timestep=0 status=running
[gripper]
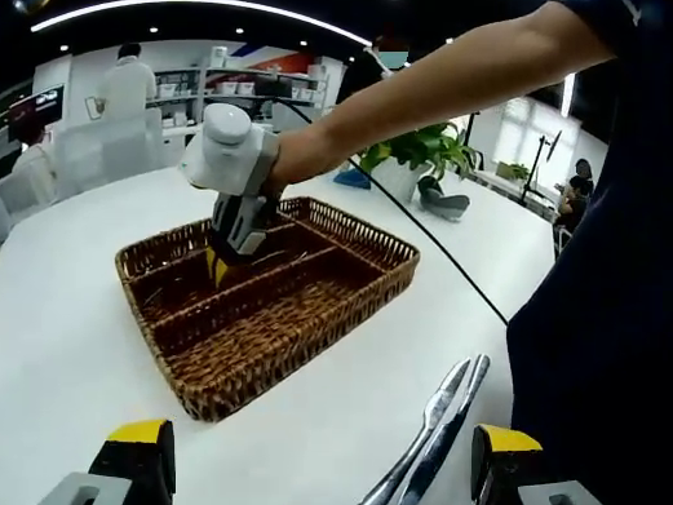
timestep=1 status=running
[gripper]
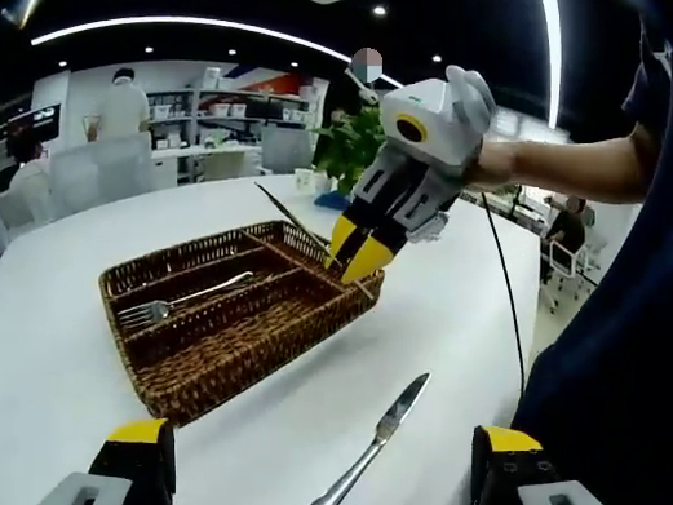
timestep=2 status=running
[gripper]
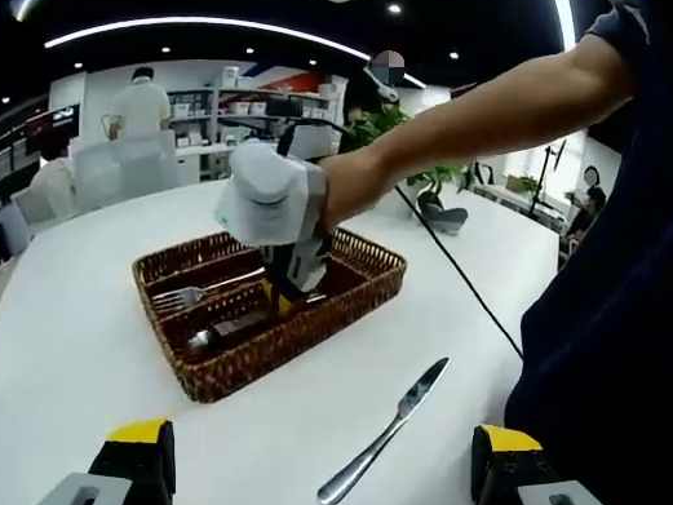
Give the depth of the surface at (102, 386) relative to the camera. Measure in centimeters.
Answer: 17.8 centimeters
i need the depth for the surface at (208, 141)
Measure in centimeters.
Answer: 354.1 centimeters
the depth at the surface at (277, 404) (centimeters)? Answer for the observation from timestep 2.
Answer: 21.8 centimeters
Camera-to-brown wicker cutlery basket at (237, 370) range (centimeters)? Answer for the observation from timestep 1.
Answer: 21.2 centimeters
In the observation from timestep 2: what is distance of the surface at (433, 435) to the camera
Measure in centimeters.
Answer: 20.4 centimeters
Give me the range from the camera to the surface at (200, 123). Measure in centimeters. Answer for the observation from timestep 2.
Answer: 359.6 centimeters
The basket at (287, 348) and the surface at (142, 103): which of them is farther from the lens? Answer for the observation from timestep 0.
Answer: The surface at (142, 103)
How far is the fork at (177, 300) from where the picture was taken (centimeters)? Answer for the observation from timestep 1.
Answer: 30.7 centimeters
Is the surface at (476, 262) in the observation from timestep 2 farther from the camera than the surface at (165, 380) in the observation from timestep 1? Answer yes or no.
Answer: Yes
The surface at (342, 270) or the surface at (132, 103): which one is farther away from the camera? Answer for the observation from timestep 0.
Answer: The surface at (132, 103)
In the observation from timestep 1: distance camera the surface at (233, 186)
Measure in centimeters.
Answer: 96.2 centimeters
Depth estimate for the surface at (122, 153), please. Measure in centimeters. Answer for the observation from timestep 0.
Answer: 72.5 centimeters
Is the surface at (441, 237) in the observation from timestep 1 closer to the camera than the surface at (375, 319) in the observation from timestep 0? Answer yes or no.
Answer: No
